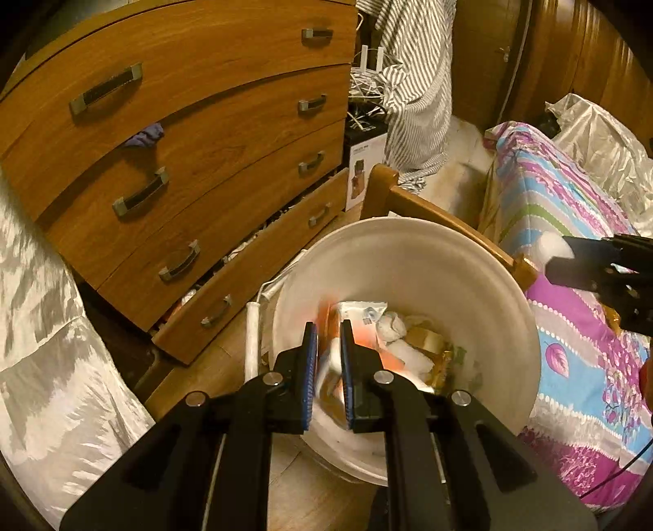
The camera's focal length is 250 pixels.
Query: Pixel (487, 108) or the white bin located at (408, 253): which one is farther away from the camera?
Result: Between pixel (487, 108) and the white bin located at (408, 253), the greater distance from the camera belongs to pixel (487, 108).
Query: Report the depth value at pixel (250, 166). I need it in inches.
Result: The estimated depth of pixel (250, 166) from the camera is 17.5 inches.
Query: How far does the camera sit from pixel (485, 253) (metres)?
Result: The depth of pixel (485, 253) is 0.206 metres.
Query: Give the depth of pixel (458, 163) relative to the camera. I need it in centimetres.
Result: Pixel (458, 163) is at a depth of 124.8 centimetres.
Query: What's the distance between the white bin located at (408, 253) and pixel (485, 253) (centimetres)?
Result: The direct distance between the white bin located at (408, 253) and pixel (485, 253) works out to 8.1 centimetres.
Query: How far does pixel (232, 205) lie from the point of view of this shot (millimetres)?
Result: Looking through the camera, pixel (232, 205) is about 468 millimetres away.
